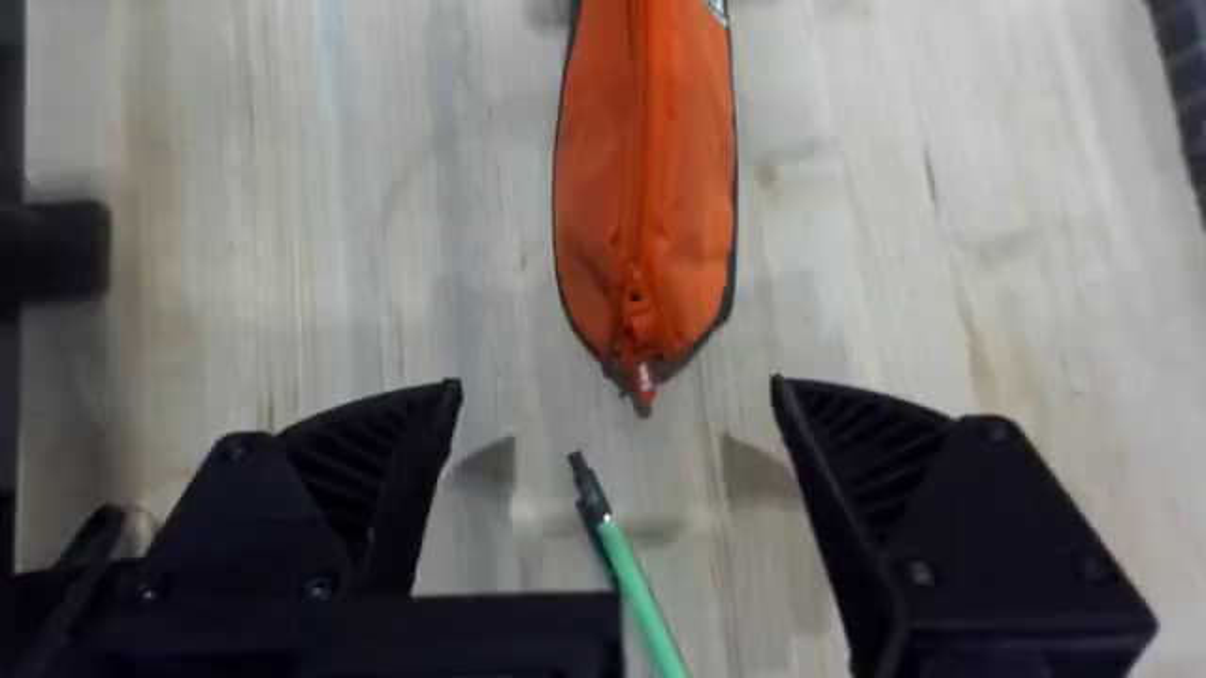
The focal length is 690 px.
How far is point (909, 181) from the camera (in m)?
0.355
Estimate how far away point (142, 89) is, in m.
0.349
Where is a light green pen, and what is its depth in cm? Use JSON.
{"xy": [622, 554], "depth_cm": 31.2}
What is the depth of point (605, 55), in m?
0.291
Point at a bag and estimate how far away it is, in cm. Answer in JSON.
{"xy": [643, 170], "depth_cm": 25.8}
